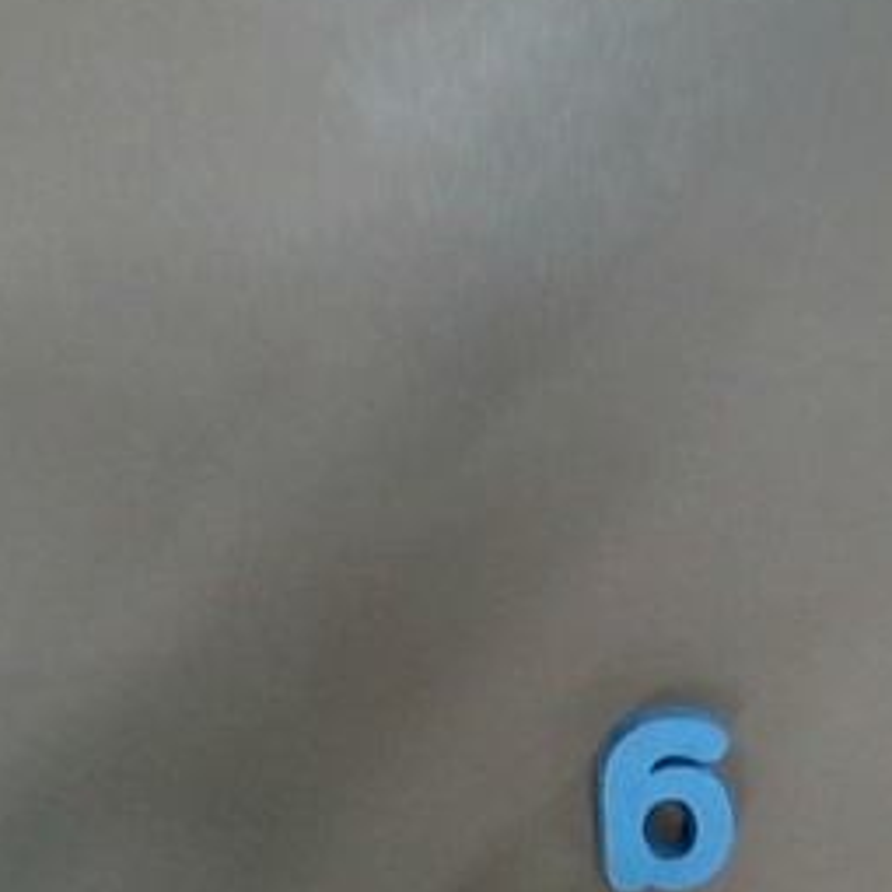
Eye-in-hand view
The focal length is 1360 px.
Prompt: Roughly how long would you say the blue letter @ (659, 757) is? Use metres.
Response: It's about 0.034 metres long.

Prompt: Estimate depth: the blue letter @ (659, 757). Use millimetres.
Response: Around 254 millimetres.

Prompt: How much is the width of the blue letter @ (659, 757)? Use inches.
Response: The blue letter @ (659, 757): about 1.0 inches.

